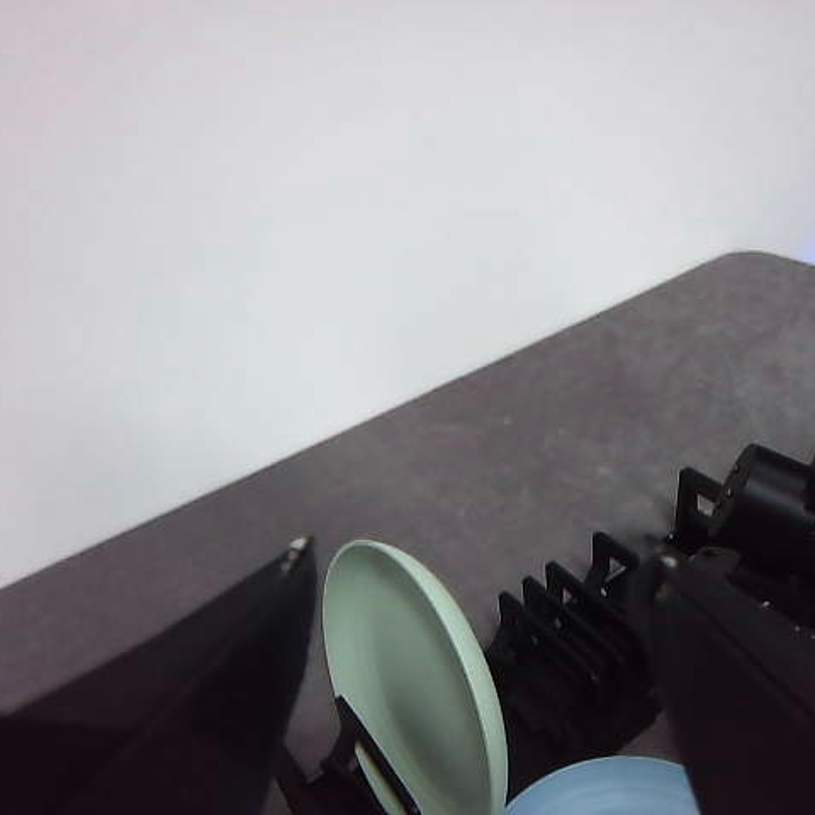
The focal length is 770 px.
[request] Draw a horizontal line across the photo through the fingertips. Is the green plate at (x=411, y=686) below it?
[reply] Yes.
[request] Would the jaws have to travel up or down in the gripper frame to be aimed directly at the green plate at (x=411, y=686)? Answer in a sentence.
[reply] In the gripper's own frame, the vertical direction toward the green plate at (x=411, y=686) is down.
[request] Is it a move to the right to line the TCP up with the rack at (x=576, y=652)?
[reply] Yes.
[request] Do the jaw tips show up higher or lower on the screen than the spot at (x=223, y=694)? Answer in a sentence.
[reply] The jaw tips are higher in the image.
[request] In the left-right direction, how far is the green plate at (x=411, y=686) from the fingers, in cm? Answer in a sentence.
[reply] The horizontal offset in the image from the tool tip to the green plate at (x=411, y=686) is 4 cm to the left.
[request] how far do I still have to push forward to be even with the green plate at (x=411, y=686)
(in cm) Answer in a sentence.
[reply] Along where the gripper points, the separation between its tips and the green plate at (x=411, y=686) is 30 cm.
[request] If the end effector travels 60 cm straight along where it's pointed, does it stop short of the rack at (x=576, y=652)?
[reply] No.
